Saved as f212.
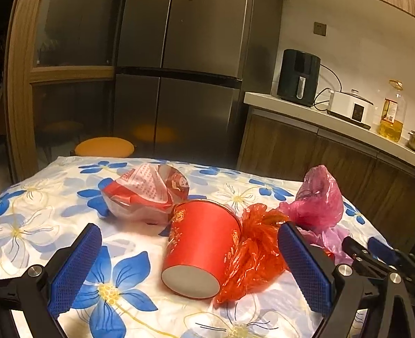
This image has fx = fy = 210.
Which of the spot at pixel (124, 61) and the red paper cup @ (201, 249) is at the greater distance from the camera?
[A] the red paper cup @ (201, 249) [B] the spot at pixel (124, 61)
B
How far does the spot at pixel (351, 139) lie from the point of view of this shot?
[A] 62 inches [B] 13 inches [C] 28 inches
C
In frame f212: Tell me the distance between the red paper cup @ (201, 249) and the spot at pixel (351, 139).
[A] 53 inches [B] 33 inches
B
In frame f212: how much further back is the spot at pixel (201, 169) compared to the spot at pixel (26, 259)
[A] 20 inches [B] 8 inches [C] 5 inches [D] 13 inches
D
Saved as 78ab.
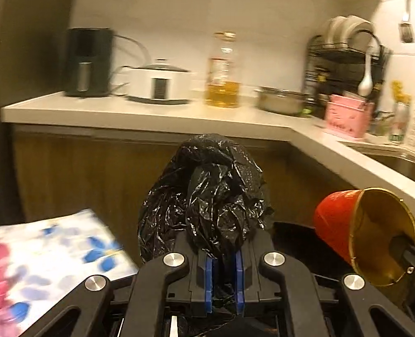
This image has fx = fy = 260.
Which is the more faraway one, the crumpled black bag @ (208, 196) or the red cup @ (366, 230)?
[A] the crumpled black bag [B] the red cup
B
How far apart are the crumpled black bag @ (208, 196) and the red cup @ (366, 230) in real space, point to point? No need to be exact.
6 inches
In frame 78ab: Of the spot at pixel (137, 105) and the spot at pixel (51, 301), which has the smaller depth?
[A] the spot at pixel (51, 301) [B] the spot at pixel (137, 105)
A
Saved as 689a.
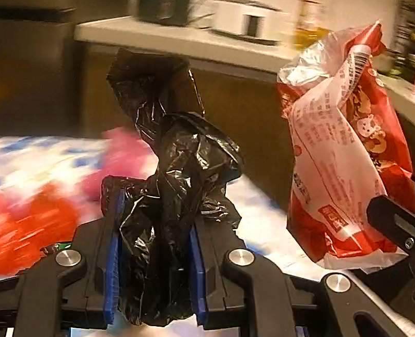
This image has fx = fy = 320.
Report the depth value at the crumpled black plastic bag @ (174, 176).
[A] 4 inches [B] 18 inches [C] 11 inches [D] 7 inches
A
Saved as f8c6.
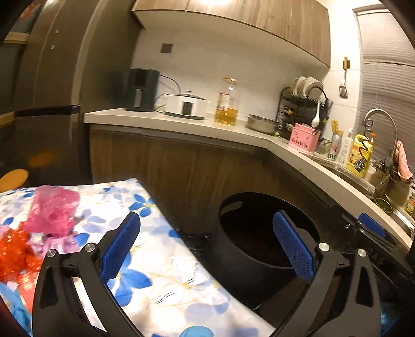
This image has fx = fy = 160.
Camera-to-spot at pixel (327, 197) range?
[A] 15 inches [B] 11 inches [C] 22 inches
A
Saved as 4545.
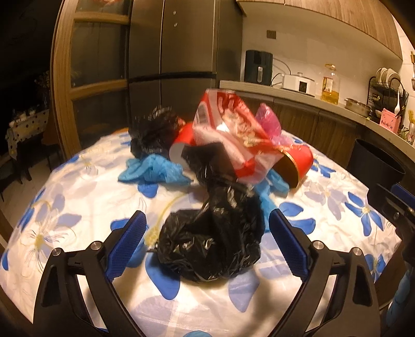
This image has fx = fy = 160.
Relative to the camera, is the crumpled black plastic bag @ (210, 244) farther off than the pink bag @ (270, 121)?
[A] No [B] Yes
A
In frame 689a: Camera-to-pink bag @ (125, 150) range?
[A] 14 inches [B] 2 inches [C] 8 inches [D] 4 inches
A
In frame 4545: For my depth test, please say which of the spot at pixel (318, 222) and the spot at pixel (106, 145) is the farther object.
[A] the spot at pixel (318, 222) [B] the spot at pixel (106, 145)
B
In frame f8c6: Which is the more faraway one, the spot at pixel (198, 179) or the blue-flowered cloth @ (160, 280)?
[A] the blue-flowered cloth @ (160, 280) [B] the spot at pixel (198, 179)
B
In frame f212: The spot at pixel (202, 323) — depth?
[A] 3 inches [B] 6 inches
B
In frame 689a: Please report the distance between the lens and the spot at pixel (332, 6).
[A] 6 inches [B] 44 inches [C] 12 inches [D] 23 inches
B
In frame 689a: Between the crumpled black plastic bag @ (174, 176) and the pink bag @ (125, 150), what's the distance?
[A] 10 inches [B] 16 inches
A
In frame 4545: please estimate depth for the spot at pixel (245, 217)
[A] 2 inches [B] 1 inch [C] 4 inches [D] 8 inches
C
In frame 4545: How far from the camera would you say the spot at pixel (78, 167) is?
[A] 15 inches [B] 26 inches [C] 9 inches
C
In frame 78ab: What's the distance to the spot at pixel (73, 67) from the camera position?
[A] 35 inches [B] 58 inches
A
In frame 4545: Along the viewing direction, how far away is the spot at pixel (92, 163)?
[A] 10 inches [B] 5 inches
A
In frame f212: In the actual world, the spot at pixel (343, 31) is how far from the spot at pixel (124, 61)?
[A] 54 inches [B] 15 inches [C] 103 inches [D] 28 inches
A
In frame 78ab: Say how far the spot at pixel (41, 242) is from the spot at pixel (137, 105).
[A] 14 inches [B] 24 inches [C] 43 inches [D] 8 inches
B
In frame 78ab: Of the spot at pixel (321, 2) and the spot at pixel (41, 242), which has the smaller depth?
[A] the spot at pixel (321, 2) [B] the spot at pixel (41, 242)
B
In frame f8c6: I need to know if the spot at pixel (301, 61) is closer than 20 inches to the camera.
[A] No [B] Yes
A
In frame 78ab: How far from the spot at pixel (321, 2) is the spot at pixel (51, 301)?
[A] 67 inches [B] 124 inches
A
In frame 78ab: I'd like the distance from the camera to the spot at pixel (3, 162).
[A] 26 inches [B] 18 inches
A
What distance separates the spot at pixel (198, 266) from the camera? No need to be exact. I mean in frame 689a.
3 inches
